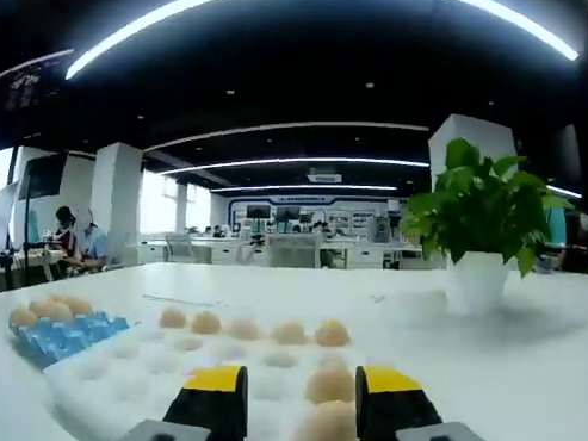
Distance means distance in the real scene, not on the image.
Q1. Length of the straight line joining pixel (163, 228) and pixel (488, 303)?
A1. 19.5 feet

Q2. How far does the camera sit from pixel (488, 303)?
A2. 1.2 feet

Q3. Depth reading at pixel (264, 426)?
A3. 0.4 feet

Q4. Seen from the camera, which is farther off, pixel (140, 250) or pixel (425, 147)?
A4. pixel (425, 147)

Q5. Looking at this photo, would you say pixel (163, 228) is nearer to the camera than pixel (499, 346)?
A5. no

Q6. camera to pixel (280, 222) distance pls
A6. 16.8 feet

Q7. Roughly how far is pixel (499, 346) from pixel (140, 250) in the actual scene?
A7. 12.1 feet

